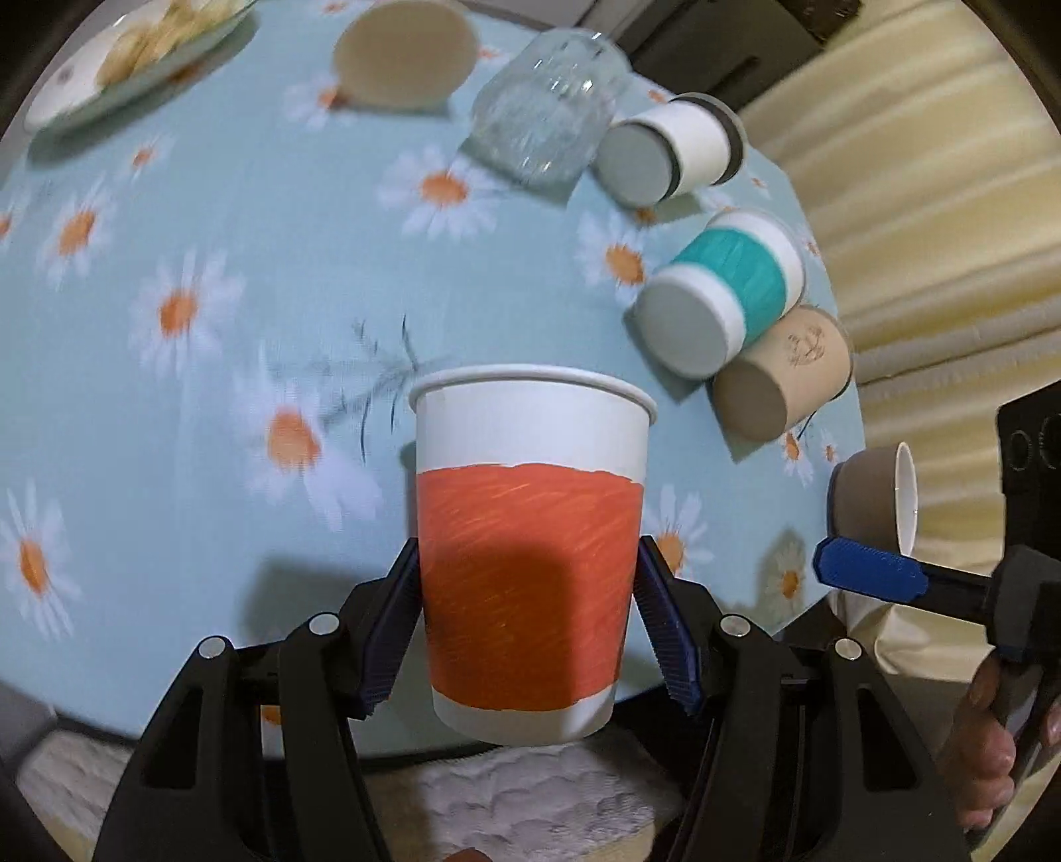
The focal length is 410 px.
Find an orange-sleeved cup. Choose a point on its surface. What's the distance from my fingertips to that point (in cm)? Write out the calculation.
Where the fingertips would meet: at (532, 551), depth ≈ 13.1 cm
Orange-sleeved cup: at (532, 459), depth ≈ 8.7 cm
Forward = object depth - fingertip depth = 8.7 - 13.1 = -4.4 cm
Right of the fingertips ≈ 0.0 cm
Down from the fingertips ≈ -3.2 cm
Distance = √(forward² + right² + down²) = √((-4.4)² + 0.0² + (-3.2)²) = 5.4 cm
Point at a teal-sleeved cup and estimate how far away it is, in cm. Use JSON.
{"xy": [738, 276], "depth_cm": 16.2}
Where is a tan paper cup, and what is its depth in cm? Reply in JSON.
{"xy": [797, 366], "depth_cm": 18.3}
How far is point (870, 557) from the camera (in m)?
0.109
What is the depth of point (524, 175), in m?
0.188
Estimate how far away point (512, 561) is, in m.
0.085
